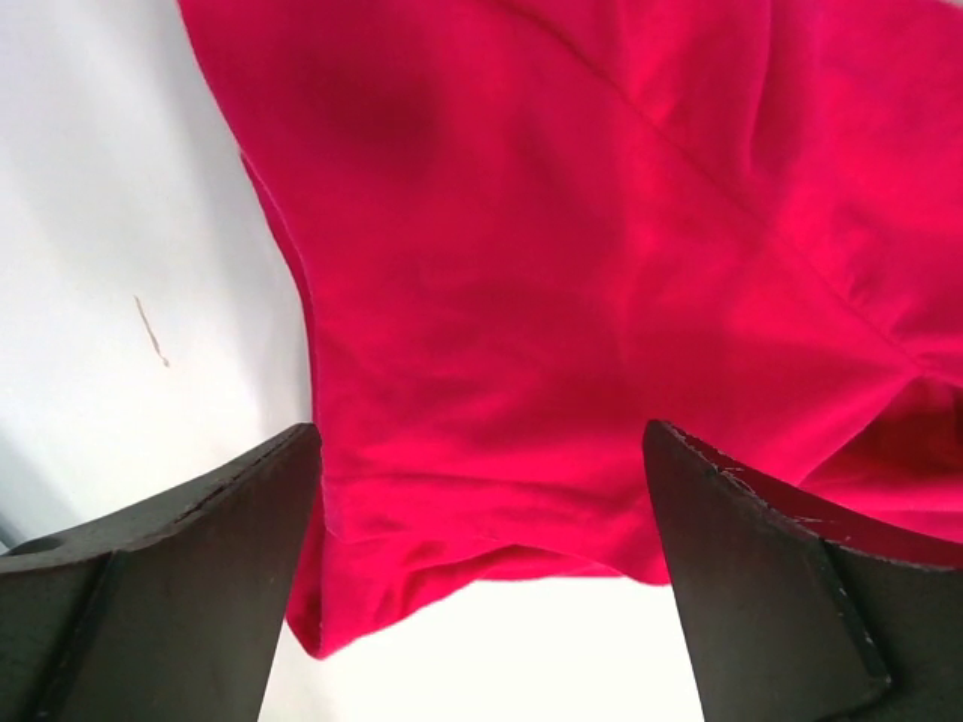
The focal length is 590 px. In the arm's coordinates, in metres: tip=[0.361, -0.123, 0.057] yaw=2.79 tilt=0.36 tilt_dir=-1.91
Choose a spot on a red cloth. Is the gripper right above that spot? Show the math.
Red cloth: pixel (569, 221)
Where the gripper would land: (480, 389)
Gap right in the image ≈ 0.021 m
Gap up in the image ≈ 0.050 m
Image right, in the arm's axes = (cos(yaw), sin(yaw)) = (cos(2.79), sin(2.79)) = (-0.939, 0.344)
Image up, in the arm's axes = (-sin(yaw), cos(yaw)) = (-0.344, -0.939)
Move = gap right × image right + gap up × image up = 0.021 × (-0.939, 0.344) + 0.050 × (-0.344, -0.939) = (-0.037, -0.040) m
New position = tip + move = (0.361, -0.123) + (-0.037, -0.040) = (0.324, -0.163) m
Length of the move = √((-0.037)² + (-0.040)²) = 0.054 m
Lined up (within 0.02 m)? 0.054 ≥ 0.02, so no
